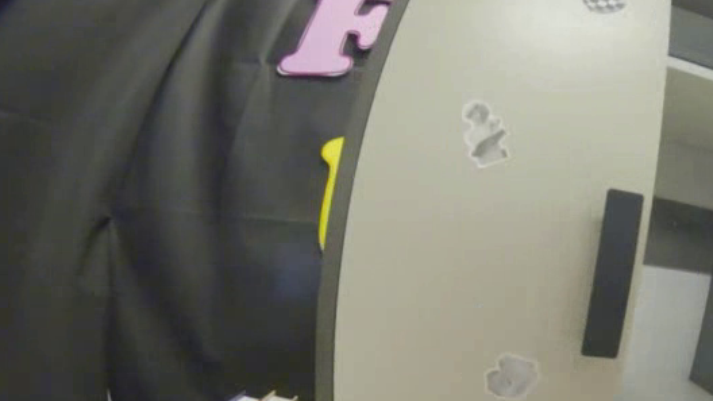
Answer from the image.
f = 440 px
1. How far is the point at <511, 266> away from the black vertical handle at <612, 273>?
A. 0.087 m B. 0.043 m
A
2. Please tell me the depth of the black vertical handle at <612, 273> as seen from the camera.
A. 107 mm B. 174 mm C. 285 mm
C
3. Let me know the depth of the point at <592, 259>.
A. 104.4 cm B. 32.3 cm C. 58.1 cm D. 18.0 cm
B
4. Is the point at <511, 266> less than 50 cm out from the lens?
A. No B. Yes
B
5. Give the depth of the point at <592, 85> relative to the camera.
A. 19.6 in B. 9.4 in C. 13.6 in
C
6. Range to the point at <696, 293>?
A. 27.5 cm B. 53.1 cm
B
